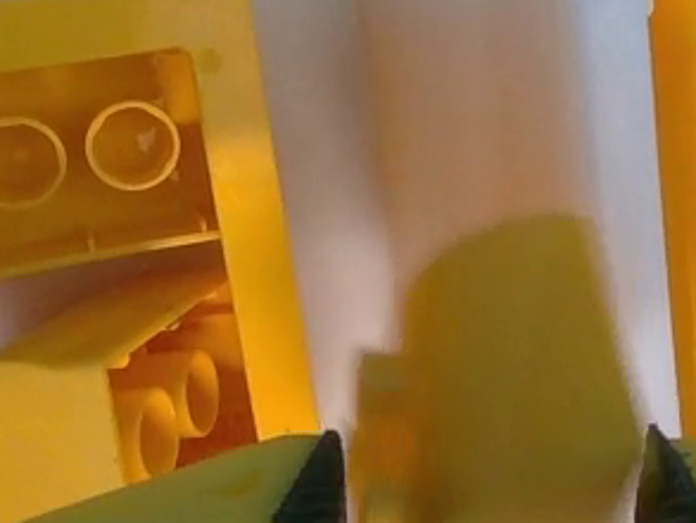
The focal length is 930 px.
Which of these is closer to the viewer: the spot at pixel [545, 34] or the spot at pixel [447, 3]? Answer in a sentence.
The spot at pixel [545, 34] is closest.
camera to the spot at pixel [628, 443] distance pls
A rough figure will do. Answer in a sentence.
It's roughly 11 cm from the lens.
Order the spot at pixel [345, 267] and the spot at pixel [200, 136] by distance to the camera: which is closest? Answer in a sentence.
It's the spot at pixel [200, 136].
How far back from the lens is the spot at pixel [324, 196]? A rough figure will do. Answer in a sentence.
It's 18 cm away.
